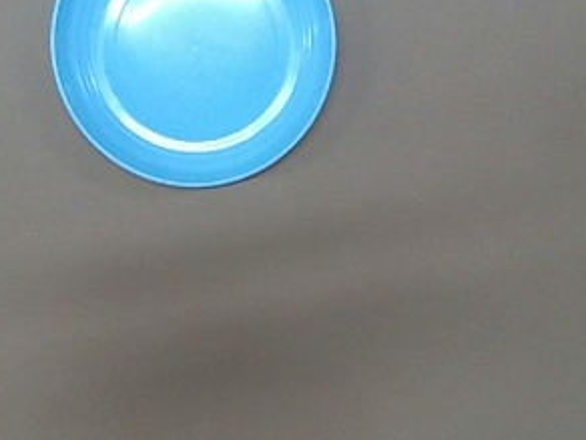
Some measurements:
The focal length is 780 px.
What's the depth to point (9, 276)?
23 inches
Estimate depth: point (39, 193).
22 inches
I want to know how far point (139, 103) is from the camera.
22 inches
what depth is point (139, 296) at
23 inches
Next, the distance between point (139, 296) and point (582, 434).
14 inches
